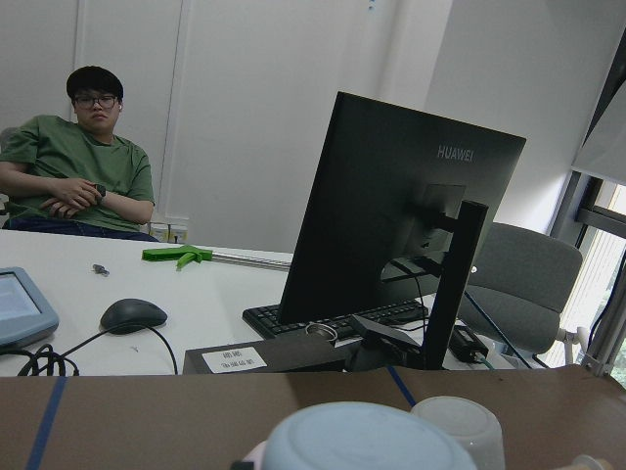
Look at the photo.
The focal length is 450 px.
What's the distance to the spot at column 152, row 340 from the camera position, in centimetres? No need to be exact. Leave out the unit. 76
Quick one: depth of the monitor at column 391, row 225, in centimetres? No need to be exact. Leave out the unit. 67
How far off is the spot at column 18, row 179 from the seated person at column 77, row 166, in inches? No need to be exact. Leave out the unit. 8
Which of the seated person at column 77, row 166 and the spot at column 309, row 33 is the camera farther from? spot at column 309, row 33
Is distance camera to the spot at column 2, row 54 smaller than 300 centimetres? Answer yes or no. yes
